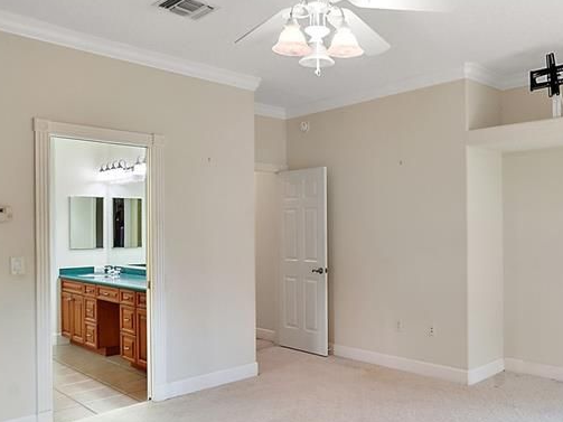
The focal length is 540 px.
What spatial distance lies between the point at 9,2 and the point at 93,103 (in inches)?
32.0

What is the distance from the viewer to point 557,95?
3.87 meters

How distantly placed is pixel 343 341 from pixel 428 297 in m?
1.22

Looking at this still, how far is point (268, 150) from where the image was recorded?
6.16m

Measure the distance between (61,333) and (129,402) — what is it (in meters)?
2.78

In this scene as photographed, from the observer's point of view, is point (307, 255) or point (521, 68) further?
point (307, 255)

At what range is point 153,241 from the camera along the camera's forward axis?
448 centimetres

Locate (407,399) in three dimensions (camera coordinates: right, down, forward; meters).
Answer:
(0.99, 1.47, 4.06)

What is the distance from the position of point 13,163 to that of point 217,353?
2104 millimetres

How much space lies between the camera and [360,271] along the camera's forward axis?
537 cm

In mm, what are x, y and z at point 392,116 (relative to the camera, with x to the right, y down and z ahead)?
(1066, -895, 5053)

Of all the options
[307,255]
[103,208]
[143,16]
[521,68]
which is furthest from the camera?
[103,208]

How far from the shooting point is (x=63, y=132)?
13.5ft

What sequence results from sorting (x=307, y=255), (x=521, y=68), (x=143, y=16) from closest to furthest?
(x=143, y=16), (x=521, y=68), (x=307, y=255)

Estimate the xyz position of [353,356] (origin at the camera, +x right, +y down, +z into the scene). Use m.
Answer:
(0.74, 1.48, 5.40)

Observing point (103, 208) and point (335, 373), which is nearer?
point (335, 373)

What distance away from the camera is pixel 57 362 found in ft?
19.8

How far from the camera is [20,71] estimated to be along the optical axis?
3984 mm

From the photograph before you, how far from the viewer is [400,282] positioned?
4.98 metres

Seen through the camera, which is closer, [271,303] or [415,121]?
[415,121]

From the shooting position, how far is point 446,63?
4.36m

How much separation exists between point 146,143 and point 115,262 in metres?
3.25

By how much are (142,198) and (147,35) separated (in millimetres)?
3333
